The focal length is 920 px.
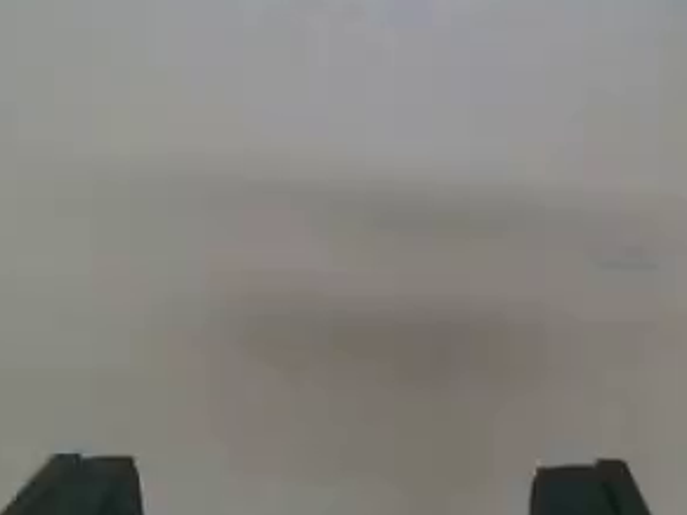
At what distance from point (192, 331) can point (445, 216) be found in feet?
0.57

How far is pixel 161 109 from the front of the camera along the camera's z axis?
1.818 feet

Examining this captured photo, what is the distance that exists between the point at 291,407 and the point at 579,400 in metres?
0.18

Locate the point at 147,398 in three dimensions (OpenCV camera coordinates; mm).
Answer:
(-124, 88, 598)

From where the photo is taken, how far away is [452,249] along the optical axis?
1.860 feet

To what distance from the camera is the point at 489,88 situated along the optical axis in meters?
0.54

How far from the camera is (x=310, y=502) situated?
611 millimetres

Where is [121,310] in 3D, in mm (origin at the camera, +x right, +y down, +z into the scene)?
(-138, 32, 585)

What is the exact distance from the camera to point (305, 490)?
609 millimetres

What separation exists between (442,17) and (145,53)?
0.586 feet

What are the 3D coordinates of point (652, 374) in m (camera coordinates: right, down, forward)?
(0.199, 0.075, 0.581)

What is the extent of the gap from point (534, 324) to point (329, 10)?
233mm

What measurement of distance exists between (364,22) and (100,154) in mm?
180

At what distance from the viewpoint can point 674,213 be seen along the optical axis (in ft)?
1.82

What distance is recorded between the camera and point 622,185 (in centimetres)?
55.2

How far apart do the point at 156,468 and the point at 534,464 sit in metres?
0.24

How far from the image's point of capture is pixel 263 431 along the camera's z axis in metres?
0.60

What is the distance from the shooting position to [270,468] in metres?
0.61
